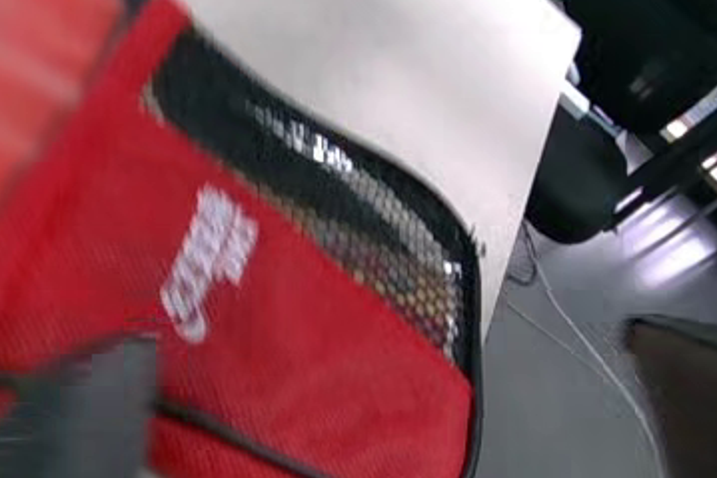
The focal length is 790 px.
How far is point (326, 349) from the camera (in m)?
0.187
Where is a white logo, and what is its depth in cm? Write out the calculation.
Location: (220, 239)
Opposite edges: (178, 256), (237, 279)
Size in pixels = √((237 − 178)² + (279 − 256)²) = 63 px
Physical size ≈ 1.5 cm
Depth = focal length × physical size / size in pixels = 790 × 1.5 / 63 = 18.8 cm
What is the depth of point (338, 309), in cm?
19.6
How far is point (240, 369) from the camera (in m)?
0.169
